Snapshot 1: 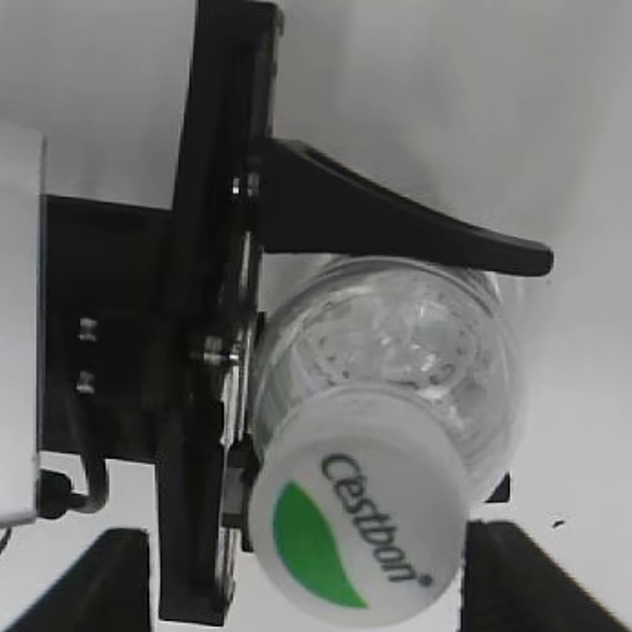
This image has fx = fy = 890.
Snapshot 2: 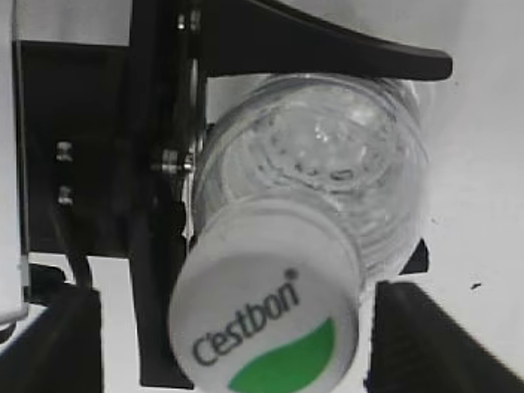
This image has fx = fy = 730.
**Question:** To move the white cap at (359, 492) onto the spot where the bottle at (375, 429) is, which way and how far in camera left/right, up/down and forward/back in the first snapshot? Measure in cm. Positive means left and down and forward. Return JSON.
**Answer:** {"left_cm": -0.2, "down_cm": -0.9, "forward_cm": 0.2}

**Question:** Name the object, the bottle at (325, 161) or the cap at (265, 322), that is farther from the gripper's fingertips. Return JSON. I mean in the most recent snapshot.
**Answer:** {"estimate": "bottle"}

